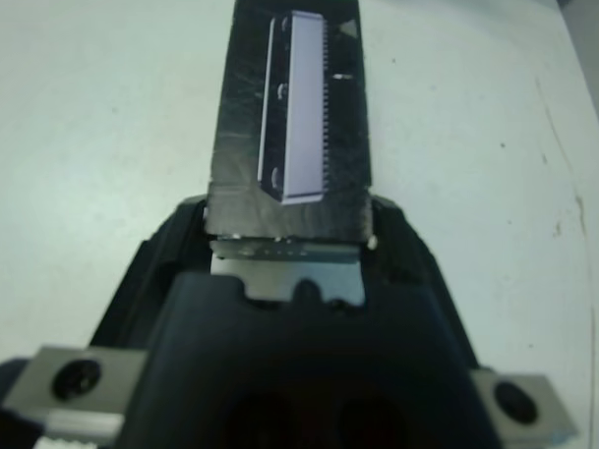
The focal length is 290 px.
From the camera's viewpoint, the farther of point (411, 118) and the lid located at (285, 137) is point (411, 118).
Measured in 3D, the distance from the lid located at (285, 137) to point (310, 59) is 0.036 m.
Point (88, 155) has a depth from the camera of 0.148 m.
Measured in 3D, the distance from point (411, 118) to point (89, 270) is 0.205 m.
Measured from the camera, point (556, 124) is 0.222 m away.
From the viewpoint of this photo, point (506, 225) is 0.180 m away.
